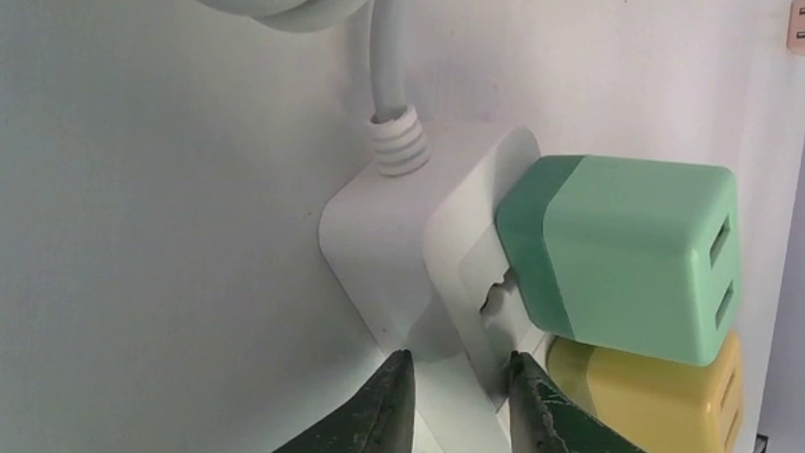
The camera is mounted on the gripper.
If a sideways scanning beam hits the short white power strip after the green adapter, is it travelling toward the right or left?
left

For a vector drawn from the green adapter to the short white power strip in image coordinates, does its horizontal component point right or left?
left

